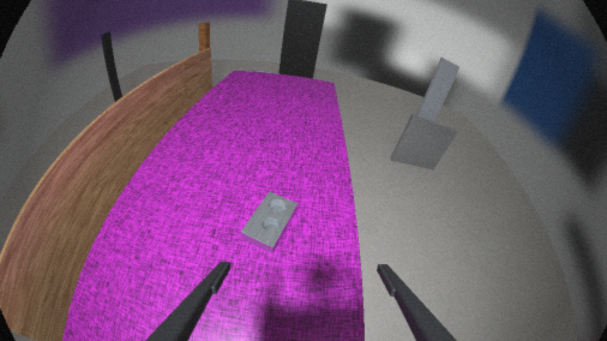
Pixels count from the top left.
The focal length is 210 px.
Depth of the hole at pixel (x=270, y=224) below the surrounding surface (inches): 0.9 inches
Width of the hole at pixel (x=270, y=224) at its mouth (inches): 1.1 inches
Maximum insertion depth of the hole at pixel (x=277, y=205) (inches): 0.8 inches
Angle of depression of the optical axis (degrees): 43°
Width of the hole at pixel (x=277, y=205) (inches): 1.2 inches
